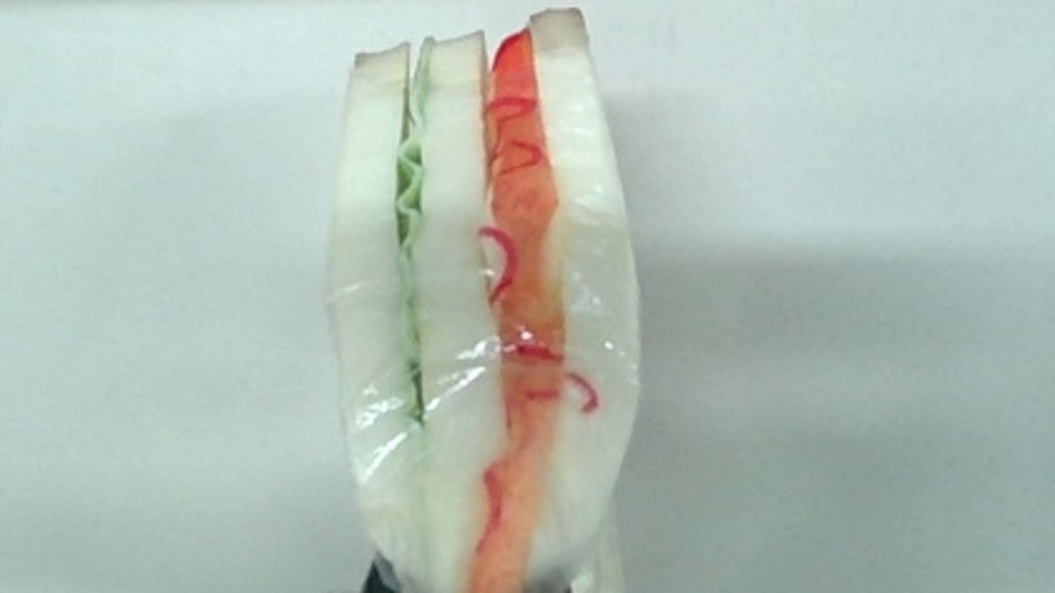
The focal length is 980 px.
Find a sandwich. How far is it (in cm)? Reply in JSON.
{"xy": [481, 378], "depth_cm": 14.7}
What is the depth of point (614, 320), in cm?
15.4
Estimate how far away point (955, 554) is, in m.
0.313
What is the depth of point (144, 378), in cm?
29.4
